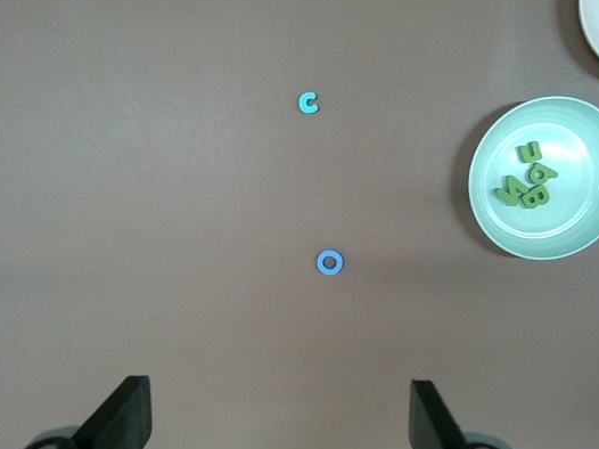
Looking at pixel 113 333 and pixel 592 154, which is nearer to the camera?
pixel 592 154

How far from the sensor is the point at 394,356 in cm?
59.1

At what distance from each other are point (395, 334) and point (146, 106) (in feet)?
1.425

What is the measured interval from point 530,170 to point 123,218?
0.519m

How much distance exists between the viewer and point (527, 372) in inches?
23.22

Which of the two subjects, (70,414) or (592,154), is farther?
(70,414)

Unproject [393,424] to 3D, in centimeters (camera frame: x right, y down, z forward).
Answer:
(13.1, 27.9, 60.5)

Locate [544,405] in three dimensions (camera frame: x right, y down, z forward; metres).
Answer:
(0.341, 0.251, 0.596)

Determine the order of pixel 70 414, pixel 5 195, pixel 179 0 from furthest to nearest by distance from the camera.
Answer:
pixel 70 414 > pixel 5 195 > pixel 179 0

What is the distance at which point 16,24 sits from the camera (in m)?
0.541

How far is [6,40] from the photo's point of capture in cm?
54.3

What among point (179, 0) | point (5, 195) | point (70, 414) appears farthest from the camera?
point (70, 414)

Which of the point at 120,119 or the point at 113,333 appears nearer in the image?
the point at 120,119

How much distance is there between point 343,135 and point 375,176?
6.5 centimetres

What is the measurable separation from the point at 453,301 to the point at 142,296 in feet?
1.353

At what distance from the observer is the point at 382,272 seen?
22.64 inches

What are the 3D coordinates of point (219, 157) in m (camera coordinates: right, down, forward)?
(-0.101, -0.083, 0.559)

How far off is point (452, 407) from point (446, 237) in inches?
9.44

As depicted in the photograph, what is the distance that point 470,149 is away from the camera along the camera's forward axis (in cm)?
55.0

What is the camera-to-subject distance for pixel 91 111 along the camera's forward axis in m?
0.554

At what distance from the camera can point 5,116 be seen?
557 millimetres

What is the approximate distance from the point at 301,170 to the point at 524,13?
32.8 cm

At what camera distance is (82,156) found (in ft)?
1.844
